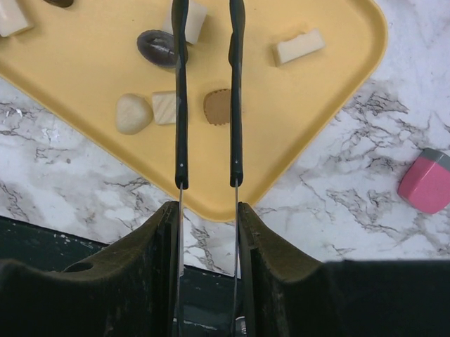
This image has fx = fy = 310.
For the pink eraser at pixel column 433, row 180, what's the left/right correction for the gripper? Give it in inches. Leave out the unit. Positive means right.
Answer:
7.7
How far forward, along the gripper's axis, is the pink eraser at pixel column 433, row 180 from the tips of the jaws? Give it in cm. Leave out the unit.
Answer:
8.4
